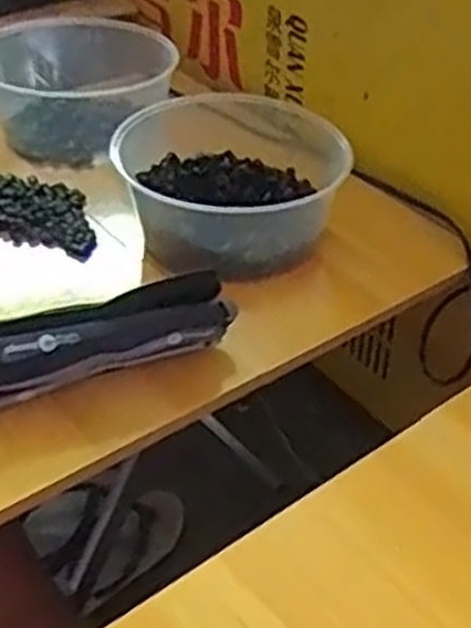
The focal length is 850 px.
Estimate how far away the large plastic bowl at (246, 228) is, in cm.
86.2
